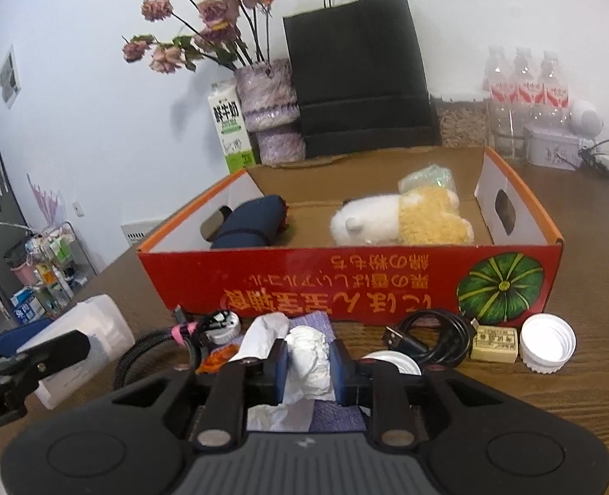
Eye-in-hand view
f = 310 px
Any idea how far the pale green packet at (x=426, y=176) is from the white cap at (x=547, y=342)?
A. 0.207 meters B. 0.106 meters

A

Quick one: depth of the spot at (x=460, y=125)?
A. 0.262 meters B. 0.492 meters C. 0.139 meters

B

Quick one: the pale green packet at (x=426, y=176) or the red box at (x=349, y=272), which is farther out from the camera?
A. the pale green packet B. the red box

A

